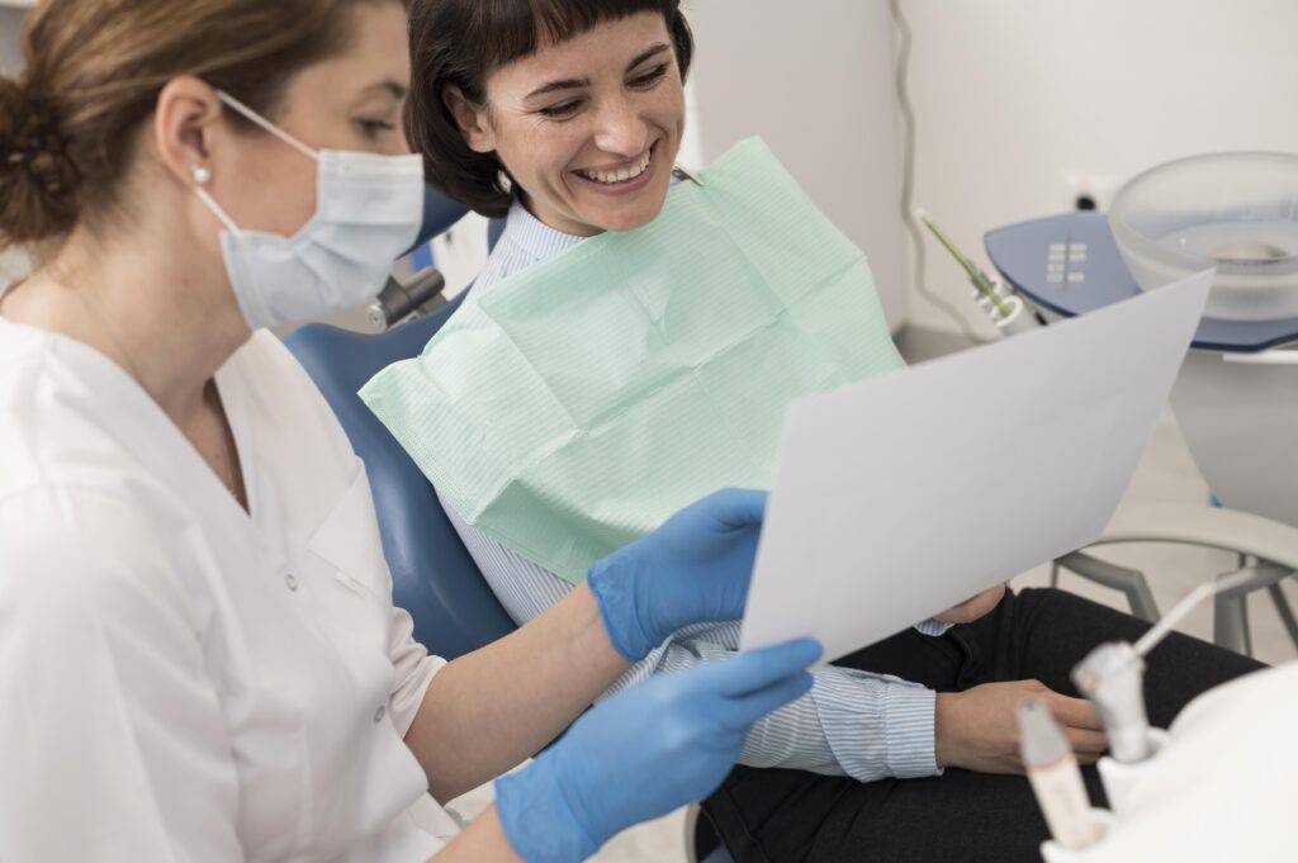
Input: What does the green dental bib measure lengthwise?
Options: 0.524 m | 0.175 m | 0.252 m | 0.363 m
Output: 0.363 m
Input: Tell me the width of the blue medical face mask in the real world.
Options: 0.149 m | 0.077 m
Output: 0.149 m
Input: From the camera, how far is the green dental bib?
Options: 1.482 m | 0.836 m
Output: 1.482 m
